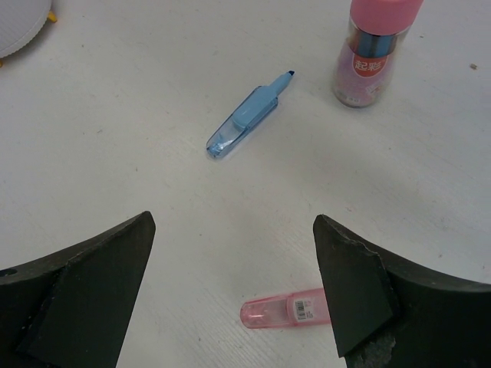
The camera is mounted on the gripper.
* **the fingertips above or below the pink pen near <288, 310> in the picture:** above
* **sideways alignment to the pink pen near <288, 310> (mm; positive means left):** -39
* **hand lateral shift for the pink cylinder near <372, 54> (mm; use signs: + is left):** -97
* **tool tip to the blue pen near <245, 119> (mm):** 157
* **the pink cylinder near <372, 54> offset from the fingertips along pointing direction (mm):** 131
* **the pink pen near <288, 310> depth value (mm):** 232
